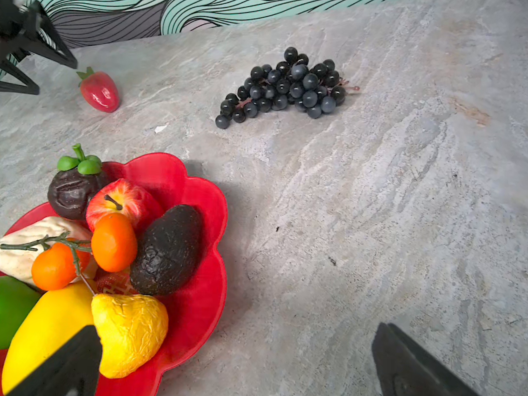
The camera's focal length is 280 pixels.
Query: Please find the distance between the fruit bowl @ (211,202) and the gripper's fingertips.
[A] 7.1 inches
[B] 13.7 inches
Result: A
